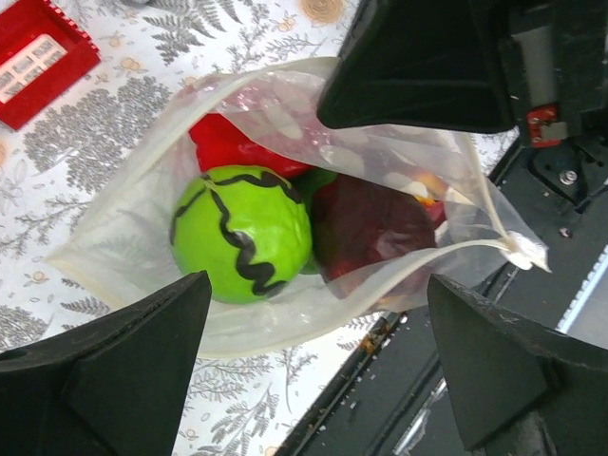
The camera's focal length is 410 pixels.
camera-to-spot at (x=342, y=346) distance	34.8 centimeters
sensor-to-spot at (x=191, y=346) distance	13.2 centimeters
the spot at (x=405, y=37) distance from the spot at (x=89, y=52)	33.5 centimeters
